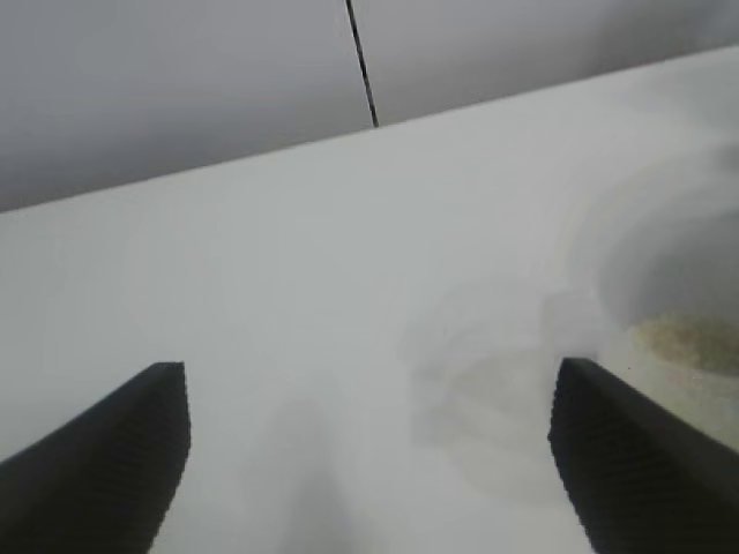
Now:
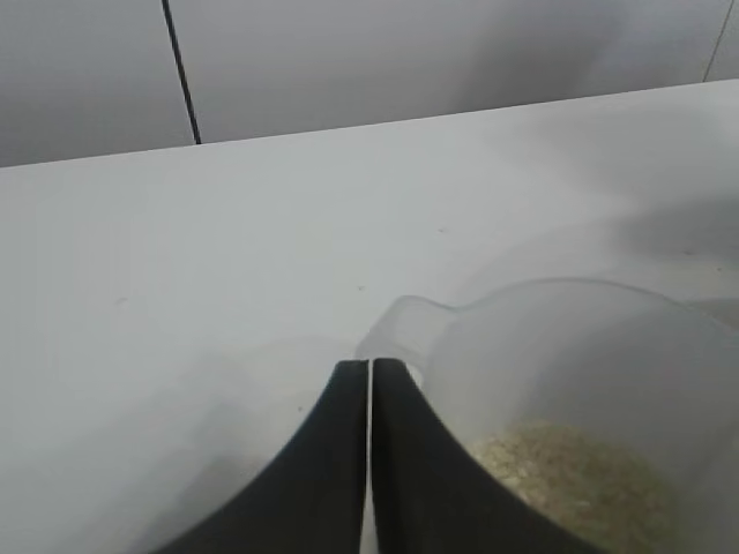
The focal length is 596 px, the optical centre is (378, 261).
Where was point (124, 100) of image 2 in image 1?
[323, 97]
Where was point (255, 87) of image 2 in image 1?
[416, 74]
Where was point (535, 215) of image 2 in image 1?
[650, 146]
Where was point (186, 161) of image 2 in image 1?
[373, 136]
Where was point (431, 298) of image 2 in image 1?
[568, 212]
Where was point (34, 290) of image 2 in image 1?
[296, 228]
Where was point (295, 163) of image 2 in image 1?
[454, 128]
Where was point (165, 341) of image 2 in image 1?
[386, 251]
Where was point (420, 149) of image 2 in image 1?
[553, 106]
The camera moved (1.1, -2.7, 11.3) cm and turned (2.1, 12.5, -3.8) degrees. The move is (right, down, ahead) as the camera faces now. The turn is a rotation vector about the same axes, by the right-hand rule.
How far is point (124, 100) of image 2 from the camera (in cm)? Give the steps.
Same point in image 1: (323, 97)
Lens distortion: small
With the camera's turn undone = (323, 97) rotated by (-2.1, -12.5, 3.8) degrees = (199, 106)
Shift in x = 199 - 124 = 75 px
Pixels from centre = 199 - 378 = -179 px
Depth = (focal length * move right - pixels from centre * move ahead) / shift = (596 * 1.1 - (-179) * 11.3) / 75 = (655.6 - (-2022.7)) / 75 = 2678.3 / 75 = 35.7 cm
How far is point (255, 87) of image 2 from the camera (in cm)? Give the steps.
Same point in image 1: (416, 74)
Lens distortion: small
With the camera's turn undone = (416, 74) rotated by (-2.1, -12.5, 3.8) degrees = (297, 95)
Shift in x = 297 - 255 = 42 px
Pixels from centre = 297 - 378 = -81 px
Depth = (focal length * move right - pixels from centre * move ahead) / shift = (596 * 1.1 - (-81) * 11.3) / 42 = (655.6 - (-915.3)) / 42 = 1570.9 / 42 = 37.4 cm
